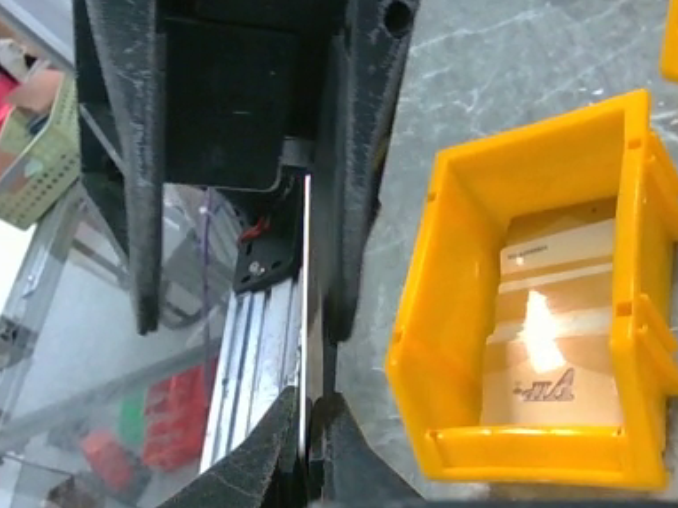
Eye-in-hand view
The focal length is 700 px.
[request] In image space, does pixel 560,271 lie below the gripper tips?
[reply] No.
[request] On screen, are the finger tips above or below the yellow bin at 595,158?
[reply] Below.
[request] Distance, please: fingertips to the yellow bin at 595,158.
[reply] Around 27.3 cm.
